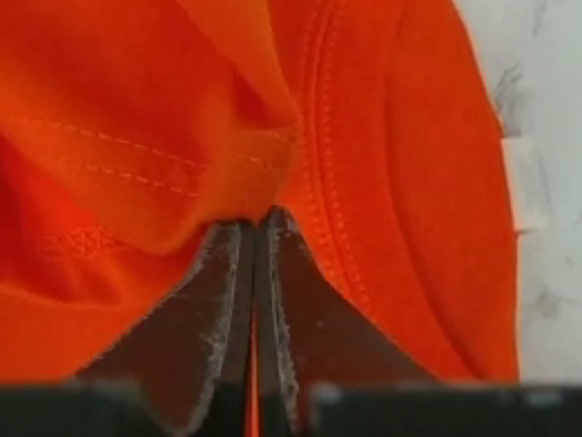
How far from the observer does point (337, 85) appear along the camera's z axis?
0.230 meters

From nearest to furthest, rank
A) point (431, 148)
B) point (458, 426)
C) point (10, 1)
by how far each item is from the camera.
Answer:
point (458, 426)
point (10, 1)
point (431, 148)

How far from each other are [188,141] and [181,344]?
0.402ft

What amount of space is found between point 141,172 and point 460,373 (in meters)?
0.096

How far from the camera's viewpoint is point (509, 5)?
25.0cm

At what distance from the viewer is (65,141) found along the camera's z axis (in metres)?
0.204

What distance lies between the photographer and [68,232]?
221 mm

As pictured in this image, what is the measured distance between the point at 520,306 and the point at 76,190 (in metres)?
0.127

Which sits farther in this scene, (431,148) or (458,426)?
(431,148)

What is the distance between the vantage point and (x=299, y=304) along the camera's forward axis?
3.98 inches

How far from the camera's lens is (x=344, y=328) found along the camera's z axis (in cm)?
9.5

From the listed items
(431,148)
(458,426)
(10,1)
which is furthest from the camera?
(431,148)

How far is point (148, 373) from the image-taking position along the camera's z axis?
0.083m

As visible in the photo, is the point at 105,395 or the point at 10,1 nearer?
the point at 105,395

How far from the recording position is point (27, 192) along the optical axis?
0.222 m

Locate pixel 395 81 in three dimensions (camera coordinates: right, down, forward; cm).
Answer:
(2.8, -3.7, 23.5)

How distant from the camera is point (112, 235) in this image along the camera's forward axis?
0.689ft

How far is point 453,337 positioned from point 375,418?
0.663ft

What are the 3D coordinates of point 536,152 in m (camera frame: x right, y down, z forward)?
(0.070, -0.019, 0.250)

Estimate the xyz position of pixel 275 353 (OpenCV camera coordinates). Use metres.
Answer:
(-0.002, 0.013, 0.089)

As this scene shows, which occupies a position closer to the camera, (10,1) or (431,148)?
(10,1)

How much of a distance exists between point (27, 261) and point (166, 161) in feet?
0.159
